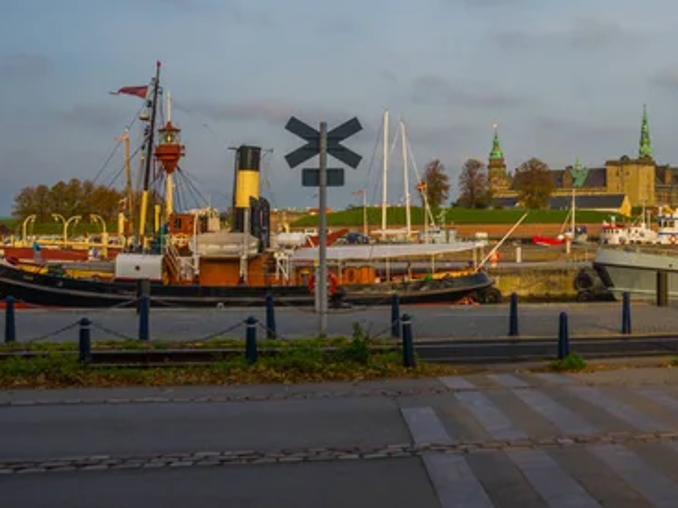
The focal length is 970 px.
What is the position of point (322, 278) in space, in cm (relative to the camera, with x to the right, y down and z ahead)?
(-30, 45, 1826)

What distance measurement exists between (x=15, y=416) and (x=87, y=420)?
103 cm

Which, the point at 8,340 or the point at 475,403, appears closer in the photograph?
the point at 475,403

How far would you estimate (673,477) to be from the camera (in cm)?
866

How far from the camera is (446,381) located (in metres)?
14.8

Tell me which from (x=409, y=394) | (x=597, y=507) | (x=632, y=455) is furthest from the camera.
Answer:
(x=409, y=394)

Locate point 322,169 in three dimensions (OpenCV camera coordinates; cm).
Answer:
(-29, -155, 1790)

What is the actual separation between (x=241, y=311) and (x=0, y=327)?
23.2 ft

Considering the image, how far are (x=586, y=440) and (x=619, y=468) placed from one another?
122 centimetres

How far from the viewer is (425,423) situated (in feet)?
37.6

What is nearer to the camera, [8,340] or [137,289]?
[8,340]

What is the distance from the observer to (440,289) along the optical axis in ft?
122

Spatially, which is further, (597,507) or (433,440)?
(433,440)

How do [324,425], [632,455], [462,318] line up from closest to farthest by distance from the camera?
[632,455], [324,425], [462,318]

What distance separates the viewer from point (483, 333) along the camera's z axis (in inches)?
870

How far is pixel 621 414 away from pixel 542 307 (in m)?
18.2

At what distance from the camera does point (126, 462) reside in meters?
9.91

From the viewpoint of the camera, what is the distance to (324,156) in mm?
18040

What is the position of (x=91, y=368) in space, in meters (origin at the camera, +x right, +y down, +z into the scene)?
(-3.92, 1.83, 15.86)

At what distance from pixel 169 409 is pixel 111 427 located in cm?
133

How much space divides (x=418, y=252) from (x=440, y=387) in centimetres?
2409

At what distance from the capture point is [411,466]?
946 centimetres

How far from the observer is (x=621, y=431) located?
35.2 feet
